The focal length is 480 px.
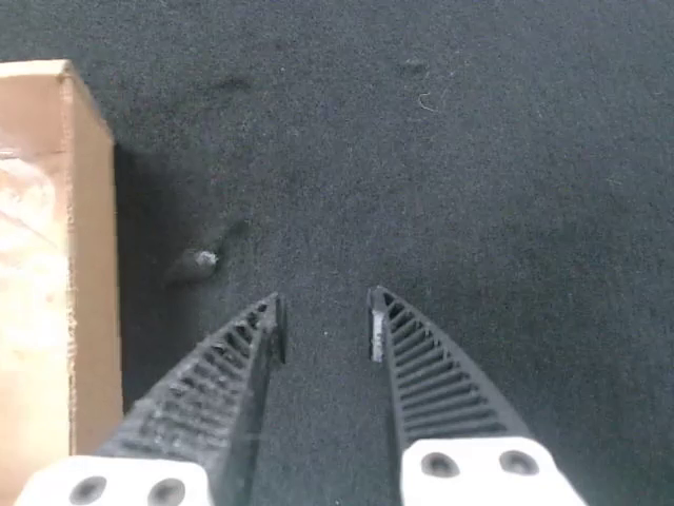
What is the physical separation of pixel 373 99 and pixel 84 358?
0.529ft

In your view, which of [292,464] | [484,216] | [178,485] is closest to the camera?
[178,485]

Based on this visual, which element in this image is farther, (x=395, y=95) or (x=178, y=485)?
(x=395, y=95)

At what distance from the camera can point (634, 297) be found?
20.4cm

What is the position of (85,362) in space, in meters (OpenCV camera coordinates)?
(-0.075, 0.035, 0.147)

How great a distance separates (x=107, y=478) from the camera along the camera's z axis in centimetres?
7.3

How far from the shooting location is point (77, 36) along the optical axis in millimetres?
226

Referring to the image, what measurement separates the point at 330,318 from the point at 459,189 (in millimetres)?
83

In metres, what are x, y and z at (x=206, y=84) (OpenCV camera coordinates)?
(-0.057, -0.076, 0.222)

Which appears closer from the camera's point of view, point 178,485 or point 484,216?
point 178,485

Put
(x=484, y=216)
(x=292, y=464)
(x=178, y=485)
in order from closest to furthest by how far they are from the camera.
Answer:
(x=178, y=485)
(x=292, y=464)
(x=484, y=216)

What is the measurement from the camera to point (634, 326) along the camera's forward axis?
0.20 m

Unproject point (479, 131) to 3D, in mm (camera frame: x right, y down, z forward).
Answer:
(70, -54, 223)

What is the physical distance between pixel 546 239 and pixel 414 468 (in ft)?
0.54

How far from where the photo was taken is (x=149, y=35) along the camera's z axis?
0.23 meters

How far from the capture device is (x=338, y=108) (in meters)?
0.22

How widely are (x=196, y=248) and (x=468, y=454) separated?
15.1cm

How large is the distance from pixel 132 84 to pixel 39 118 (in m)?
0.05

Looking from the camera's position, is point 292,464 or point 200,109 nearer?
point 292,464

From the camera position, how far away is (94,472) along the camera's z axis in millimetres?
74

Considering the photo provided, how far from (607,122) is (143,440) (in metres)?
0.24

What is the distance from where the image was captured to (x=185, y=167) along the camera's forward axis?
209mm

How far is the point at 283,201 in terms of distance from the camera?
20.7 centimetres
